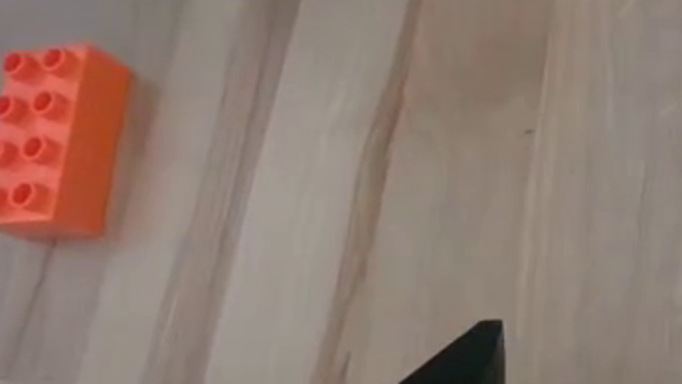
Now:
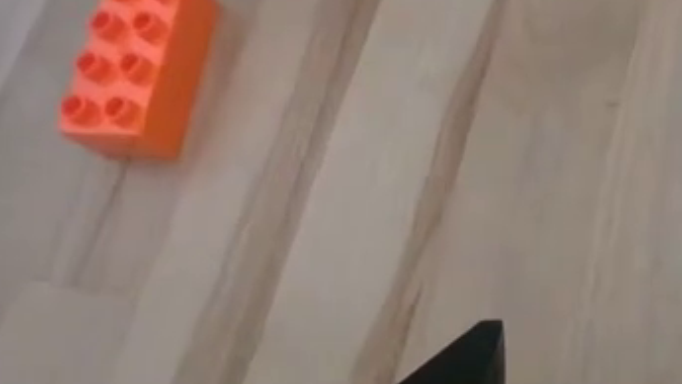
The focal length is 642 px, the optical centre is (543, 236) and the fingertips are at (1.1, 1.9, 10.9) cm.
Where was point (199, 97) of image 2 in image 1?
[118, 170]
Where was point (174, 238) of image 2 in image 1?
[104, 317]
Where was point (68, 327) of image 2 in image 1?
out of view
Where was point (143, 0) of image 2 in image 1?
[44, 79]
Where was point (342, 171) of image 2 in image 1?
[265, 229]
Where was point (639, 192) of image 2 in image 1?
[564, 218]
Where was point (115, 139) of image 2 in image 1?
[29, 225]
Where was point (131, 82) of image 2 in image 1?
[39, 165]
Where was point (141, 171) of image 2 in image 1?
[67, 252]
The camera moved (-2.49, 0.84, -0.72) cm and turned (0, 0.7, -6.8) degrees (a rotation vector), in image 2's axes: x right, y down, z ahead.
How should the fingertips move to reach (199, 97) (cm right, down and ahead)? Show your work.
Match in image 1: (118, 170)
Lens distortion: small
Corrected for the turn = (118, 170) rotated by (0, -0.7, 6.8) degrees = (118, 119)
Disparity in x = 118 − 199 = -81 px
Pixels from centre = 118 − 543 = -425 px
Depth = (focal length × move right − pixels from centre × move ahead) / disparity = (642 × (-2.49) − (-425) × (-0.72)) / (-81) = (-1598.58 − 306) / (-81) = -1904.58 / (-81) = 23.5 cm
Right of the camera ≈ -12.7 cm
Down from the camera ≈ -5.1 cm
From the fingertips = (right, down, depth) − fingertips = (-12.7, -5.1, 23.5) − (1.1, 1.9, 10.9) = (-13.8, -7.0, 12.6) cm
Would the fingertips close on that exact spot? no
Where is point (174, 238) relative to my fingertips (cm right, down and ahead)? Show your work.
Match in image 1: (104, 317)
Lens distortion: small
Corrected for the turn = (104, 317) rotated by (0, -0.7, 6.8) degrees = (86, 264)
Disparity in x = 86 − 174 = -88 px
Pixels from centre = 86 − 543 = -457 px
Depth = (focal length × move right − pixels from centre × move ahead) / disparity = (642 × (-2.49) − (-457) × (-0.72)) / (-88) = (-1598.58 − 329.04) / (-88) = -1927.62 / (-88) = 21.9 cm
Right of the camera = (x − centre x) × depth / focal length = (174 − 543) × 21.9 / 642 = -12.6 cm
Down from the camera = (y − centre y) × depth / focal length = (238 − 236) × 21.9 / 642 = 0.1 cm
From the fingertips = (right, down, depth) − fingertips = (-12.6, 0.1, 21.9) − (1.1, 1.9, 10.9) = (-13.7, -1.8, 11.0) cm
Would the fingertips close on that exact spot? no
